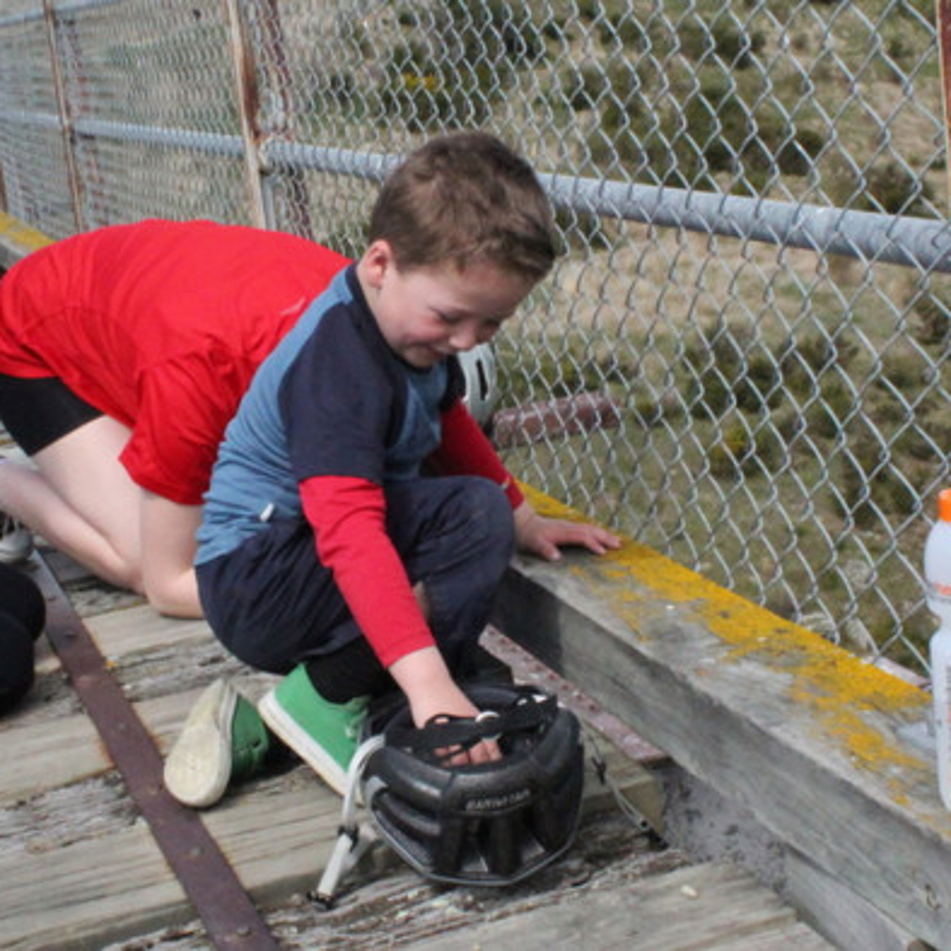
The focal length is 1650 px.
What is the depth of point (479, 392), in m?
3.926
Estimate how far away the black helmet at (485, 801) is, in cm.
242.0
